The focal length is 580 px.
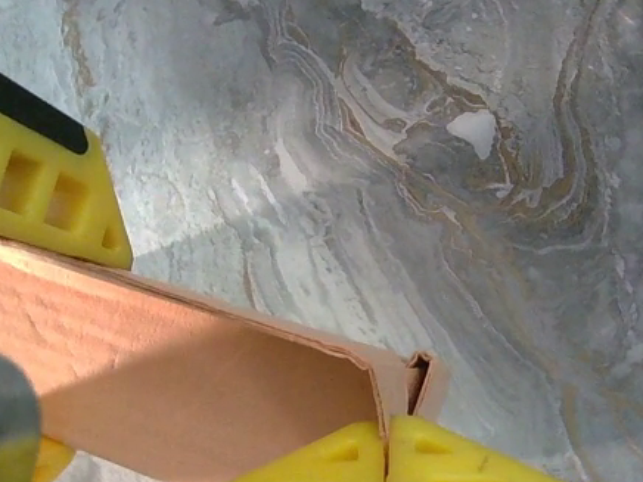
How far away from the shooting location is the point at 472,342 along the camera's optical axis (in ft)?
0.70

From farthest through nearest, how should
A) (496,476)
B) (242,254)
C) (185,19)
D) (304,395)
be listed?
(185,19)
(242,254)
(304,395)
(496,476)

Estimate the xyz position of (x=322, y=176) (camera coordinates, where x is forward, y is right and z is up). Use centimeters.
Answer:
(24.4, 0.1, 2.7)

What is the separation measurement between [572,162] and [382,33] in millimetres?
101

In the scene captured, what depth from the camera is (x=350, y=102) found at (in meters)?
0.25

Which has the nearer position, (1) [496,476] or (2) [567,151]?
(1) [496,476]

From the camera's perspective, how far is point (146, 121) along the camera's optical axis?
274 millimetres

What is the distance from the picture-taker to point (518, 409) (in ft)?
0.66

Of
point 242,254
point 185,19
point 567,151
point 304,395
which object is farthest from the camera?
point 185,19

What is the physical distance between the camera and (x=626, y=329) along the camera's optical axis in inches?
7.81

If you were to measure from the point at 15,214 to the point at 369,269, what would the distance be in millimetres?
140

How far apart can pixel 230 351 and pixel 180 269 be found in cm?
14.5

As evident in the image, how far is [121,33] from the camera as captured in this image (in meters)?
0.29

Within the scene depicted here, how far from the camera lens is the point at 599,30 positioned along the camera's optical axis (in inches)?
8.91

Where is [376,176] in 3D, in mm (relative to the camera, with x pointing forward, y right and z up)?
(238, 23, 27)

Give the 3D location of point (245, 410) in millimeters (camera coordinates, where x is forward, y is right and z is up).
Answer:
(114, -15, -33)

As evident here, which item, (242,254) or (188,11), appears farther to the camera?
(188,11)

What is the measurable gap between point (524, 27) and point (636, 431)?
165 mm

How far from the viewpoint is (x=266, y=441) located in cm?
11.4

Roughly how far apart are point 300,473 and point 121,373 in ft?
0.20

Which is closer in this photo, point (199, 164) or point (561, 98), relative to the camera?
point (561, 98)

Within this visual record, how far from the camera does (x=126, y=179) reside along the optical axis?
0.885 feet

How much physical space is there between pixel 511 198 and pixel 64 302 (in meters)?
0.16
